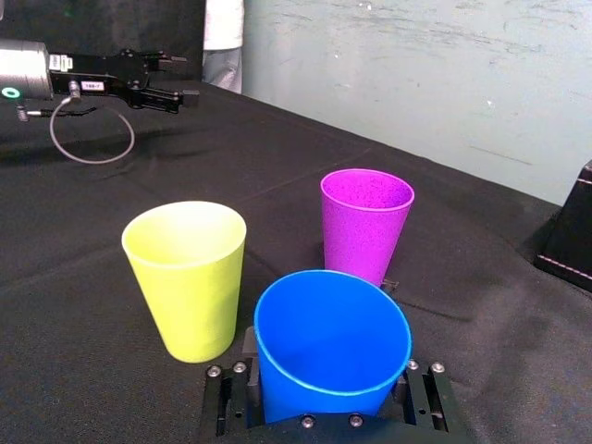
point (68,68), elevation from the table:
4.5 inches
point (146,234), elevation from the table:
2.9 inches
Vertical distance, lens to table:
7.5 inches
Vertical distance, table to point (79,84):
3.9 inches
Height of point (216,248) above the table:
2.2 inches
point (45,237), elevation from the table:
0.0 inches
